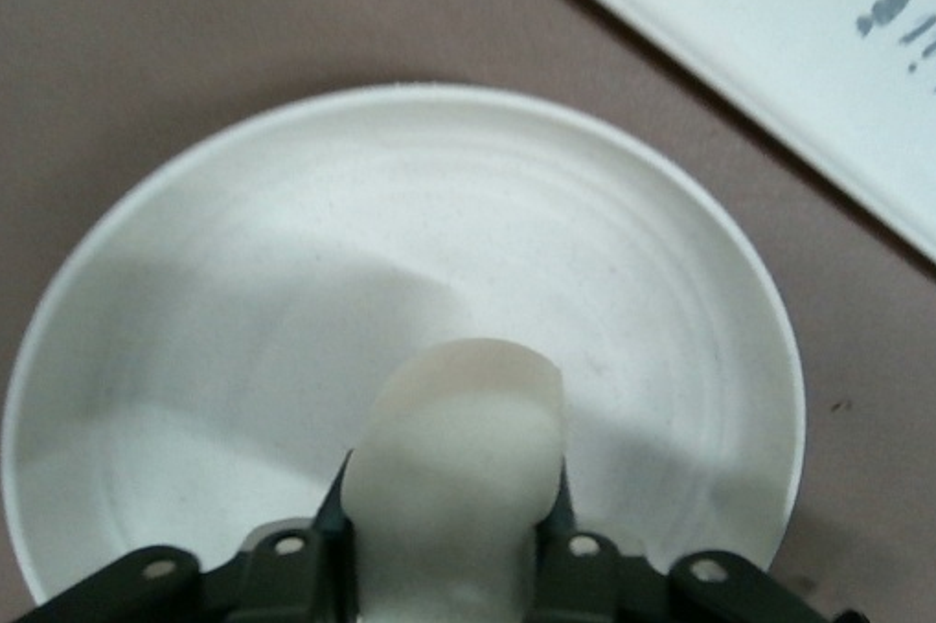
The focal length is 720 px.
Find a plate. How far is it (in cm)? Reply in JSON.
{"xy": [212, 344], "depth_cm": 17.7}
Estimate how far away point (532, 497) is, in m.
0.12
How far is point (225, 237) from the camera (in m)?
0.17
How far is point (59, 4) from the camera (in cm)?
15.6
